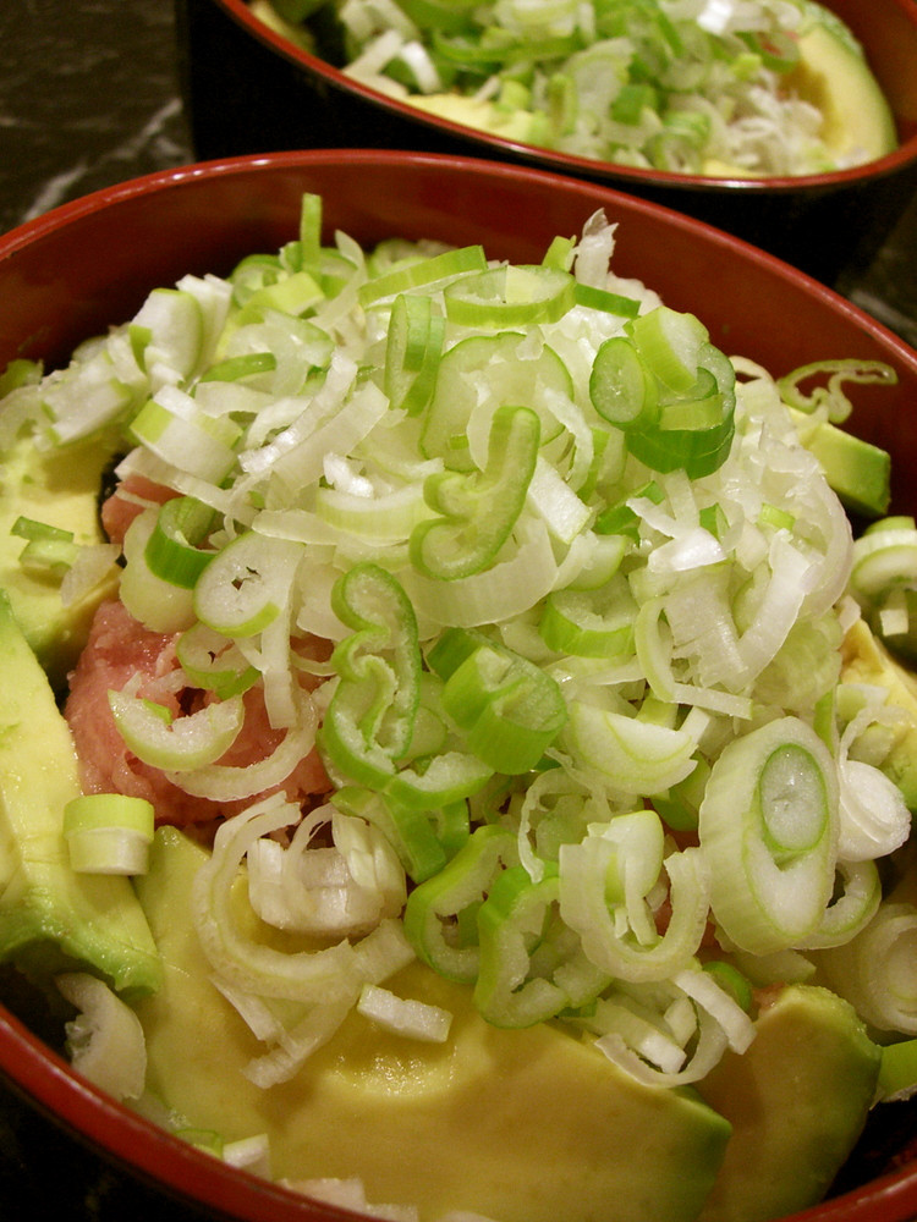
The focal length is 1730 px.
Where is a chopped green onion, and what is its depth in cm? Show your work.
Pixel: (109, 834)
Edges: (64, 826), (152, 841)
Apparent size = √((152 − 64)² + (841 − 826)²) = 89 px
Real size ≈ 1.0 cm
Distance = focal length × real size / apparent size = 1730 × 1.0 / 89 = 19.4 cm
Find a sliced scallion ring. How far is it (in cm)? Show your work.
Pixel: (510, 297)
Edges: (445, 303), (575, 290)
Apparent size = √((575 − 445)² + (303 − 290)²) = 131 px
Real size ≈ 1.7 cm
Distance = focal length × real size / apparent size = 1730 × 1.7 / 131 = 22.5 cm
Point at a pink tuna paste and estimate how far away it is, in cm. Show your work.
Pixel: (159, 686)
Edges: (103, 507), (235, 813)
Apparent size = √((235 − 103)² + (813 − 507)²) = 333 px
Real size ≈ 4.0 cm
Distance = focal length × real size / apparent size = 1730 × 4.0 / 333 = 20.8 cm
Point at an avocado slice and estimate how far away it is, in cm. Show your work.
Pixel: (843, 92)
Edges: (811, 6), (874, 159)
Apparent size = √((874 − 811)² + (159 − 6)²) = 165 px
Real size ≈ 3.5 cm
Distance = focal length × real size / apparent size = 1730 × 3.5 / 165 = 36.7 cm
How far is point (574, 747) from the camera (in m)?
0.20
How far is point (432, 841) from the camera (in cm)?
19.6
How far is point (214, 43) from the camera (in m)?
0.30
